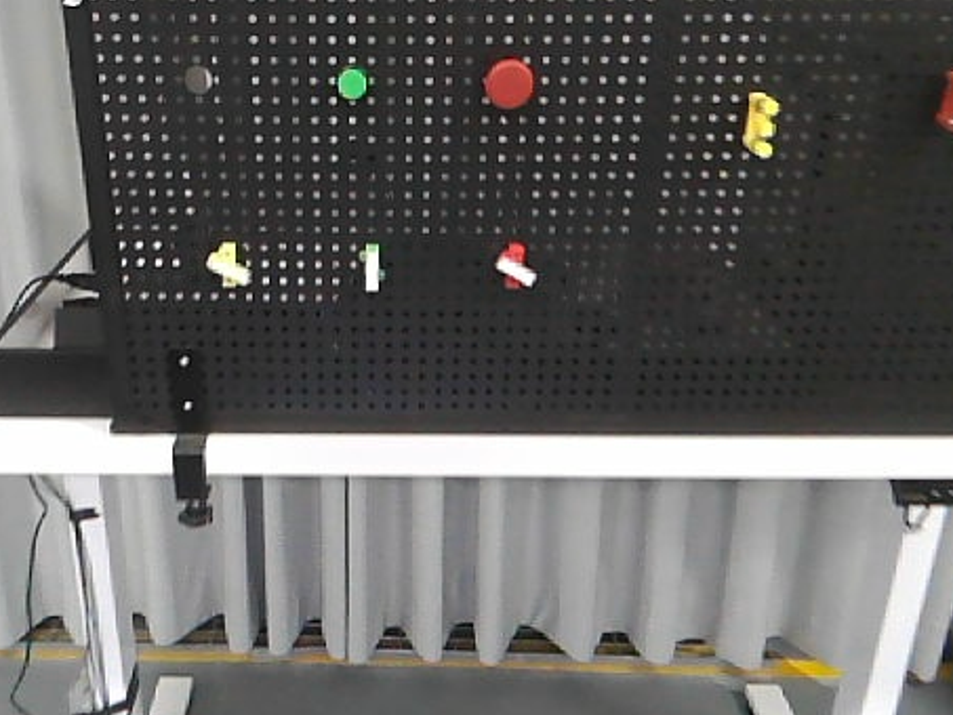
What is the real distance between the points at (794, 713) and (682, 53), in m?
1.360
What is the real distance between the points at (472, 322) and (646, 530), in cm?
103.1
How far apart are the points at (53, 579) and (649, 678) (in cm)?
116.4
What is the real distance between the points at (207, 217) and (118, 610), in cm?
69.9
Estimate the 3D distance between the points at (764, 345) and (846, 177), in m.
0.168
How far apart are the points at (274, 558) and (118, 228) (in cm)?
105.4
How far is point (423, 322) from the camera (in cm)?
96.1
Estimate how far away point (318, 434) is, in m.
1.006
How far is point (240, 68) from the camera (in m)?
0.858
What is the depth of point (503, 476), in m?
1.776
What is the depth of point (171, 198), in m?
0.913
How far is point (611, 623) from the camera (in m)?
1.991
